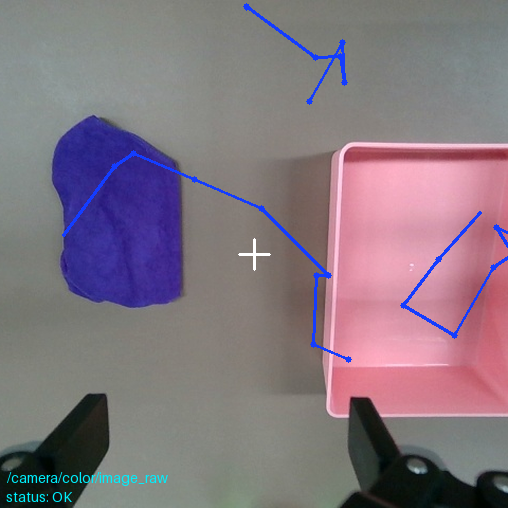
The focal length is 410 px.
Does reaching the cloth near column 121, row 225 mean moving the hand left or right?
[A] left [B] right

A

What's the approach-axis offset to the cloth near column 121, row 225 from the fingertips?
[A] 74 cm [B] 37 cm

B

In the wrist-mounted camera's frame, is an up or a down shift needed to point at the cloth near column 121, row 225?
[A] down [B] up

B

